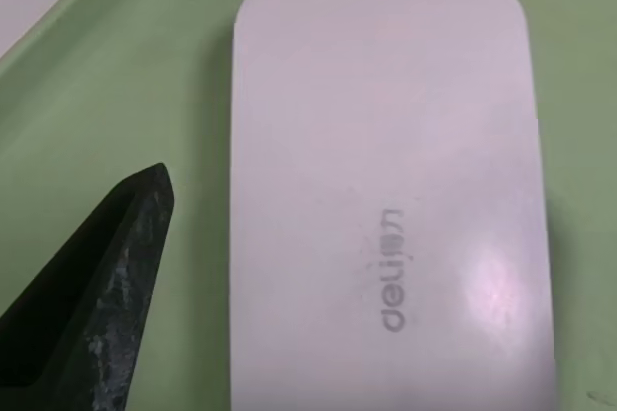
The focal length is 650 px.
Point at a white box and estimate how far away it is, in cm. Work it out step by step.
Location: (391, 146)
Edges: (230, 263), (549, 258)
Size in pixels = sqrt((549 - 230)**2 + (263 - 258)**2) = 319 px
Real size ~ 6.0 cm
Distance from the camera = focal length * real size / size in pixels = 650 * 6.0 / 319 = 12.2 cm
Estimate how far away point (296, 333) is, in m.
0.117
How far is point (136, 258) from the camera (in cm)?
10.4
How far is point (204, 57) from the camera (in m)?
0.158
